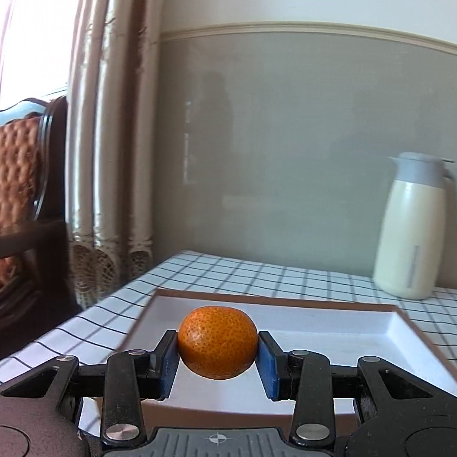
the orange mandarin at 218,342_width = 3.5cm
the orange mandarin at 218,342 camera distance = 13.0cm
